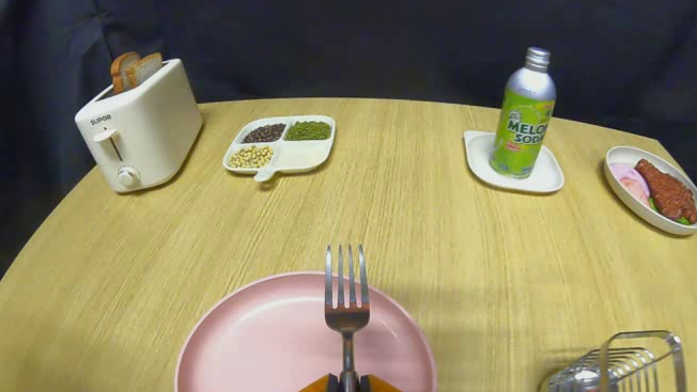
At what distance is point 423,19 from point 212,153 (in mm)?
478

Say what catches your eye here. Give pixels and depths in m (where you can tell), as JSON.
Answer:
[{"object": "fork", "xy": [346, 299]}, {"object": "pink plate", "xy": [256, 353], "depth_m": 0.250}, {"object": "wooden bench", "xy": [469, 256], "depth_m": 0.330}, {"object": "toaster", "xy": [140, 125], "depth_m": 0.395}]

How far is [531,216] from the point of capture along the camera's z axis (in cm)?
37.3

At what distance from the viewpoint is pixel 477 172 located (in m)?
0.43

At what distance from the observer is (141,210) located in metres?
0.43

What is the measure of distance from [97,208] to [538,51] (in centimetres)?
64.0

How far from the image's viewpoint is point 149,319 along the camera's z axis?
0.925ft

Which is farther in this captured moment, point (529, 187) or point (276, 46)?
point (276, 46)

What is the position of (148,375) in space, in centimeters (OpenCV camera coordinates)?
(-17.8, 17.3, 23.0)

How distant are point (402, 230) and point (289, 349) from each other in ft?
0.61

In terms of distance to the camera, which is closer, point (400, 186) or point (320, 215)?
point (320, 215)

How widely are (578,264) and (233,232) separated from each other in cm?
38.3

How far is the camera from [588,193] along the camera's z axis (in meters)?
0.40

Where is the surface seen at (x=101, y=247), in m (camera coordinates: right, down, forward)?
(-0.328, 0.066, 0.375)

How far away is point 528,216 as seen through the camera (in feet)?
1.23

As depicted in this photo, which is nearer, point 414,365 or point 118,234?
point 414,365

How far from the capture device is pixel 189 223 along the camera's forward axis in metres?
0.40

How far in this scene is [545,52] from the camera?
31.3cm
